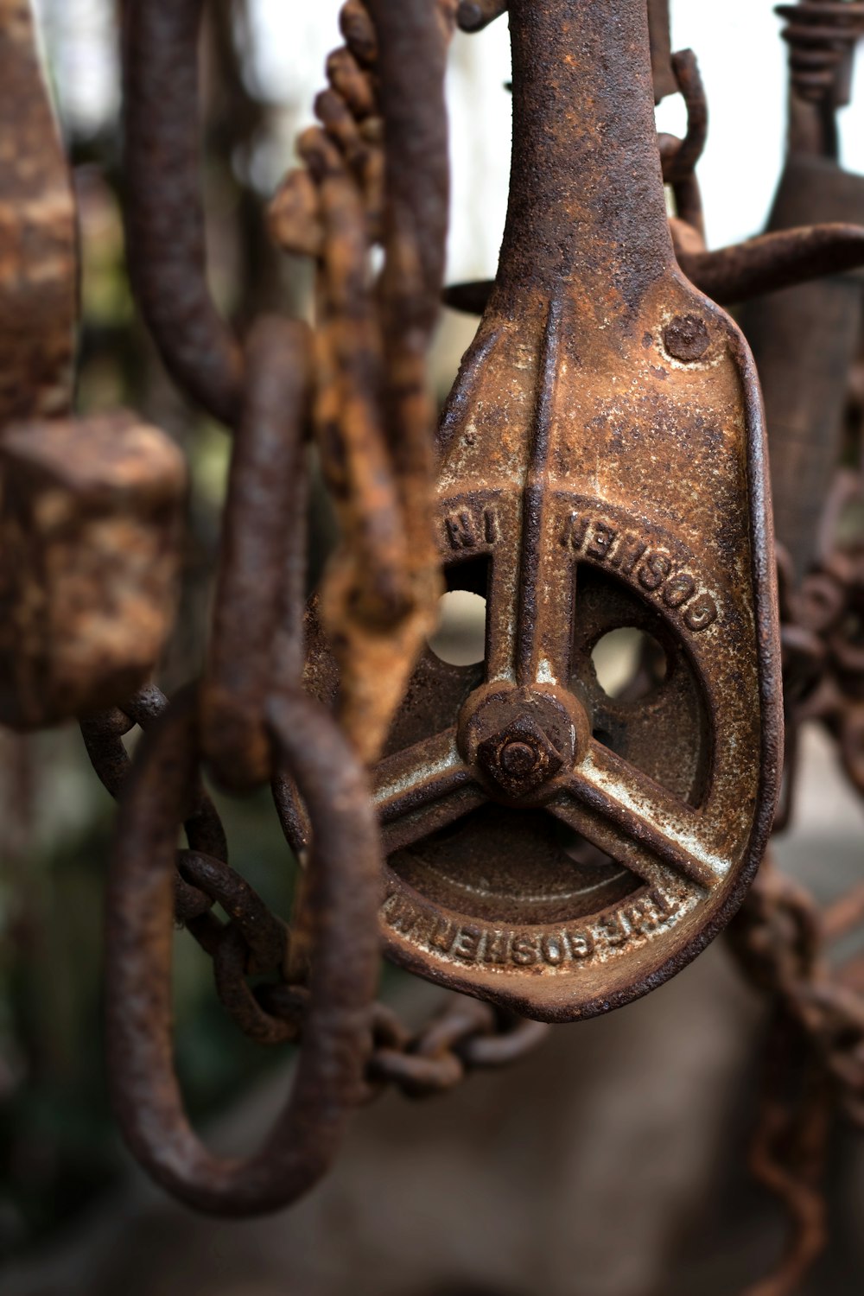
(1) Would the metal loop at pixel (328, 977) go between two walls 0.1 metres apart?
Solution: Yes
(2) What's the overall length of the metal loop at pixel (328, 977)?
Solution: ~0.110 metres
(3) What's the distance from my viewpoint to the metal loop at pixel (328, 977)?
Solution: ~0.428 metres
